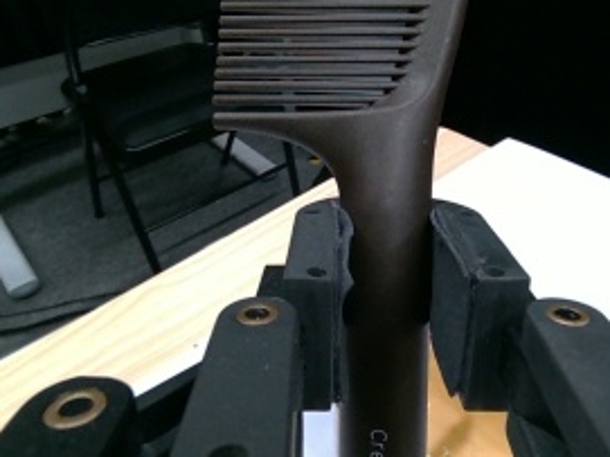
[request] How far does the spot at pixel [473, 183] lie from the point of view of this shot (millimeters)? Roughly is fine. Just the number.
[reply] 465
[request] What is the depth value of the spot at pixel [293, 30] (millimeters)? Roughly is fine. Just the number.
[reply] 95
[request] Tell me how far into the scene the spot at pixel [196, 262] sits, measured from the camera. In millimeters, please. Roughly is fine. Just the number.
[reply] 435
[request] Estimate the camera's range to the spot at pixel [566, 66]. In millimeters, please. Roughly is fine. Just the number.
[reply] 1074
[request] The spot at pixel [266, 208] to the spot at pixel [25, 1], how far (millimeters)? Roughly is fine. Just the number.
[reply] 973
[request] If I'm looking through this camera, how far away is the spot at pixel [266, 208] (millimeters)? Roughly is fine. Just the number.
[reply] 1480
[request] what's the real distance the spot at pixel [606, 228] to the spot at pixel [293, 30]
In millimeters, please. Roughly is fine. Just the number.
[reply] 413
